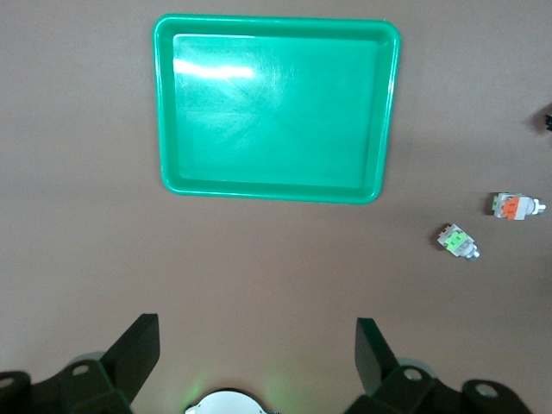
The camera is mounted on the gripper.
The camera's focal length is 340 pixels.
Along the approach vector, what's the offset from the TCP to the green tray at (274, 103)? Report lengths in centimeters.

34.8

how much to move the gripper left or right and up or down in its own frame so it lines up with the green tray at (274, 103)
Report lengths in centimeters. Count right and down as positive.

0.4, -19.0

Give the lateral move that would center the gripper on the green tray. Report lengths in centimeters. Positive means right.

0.4

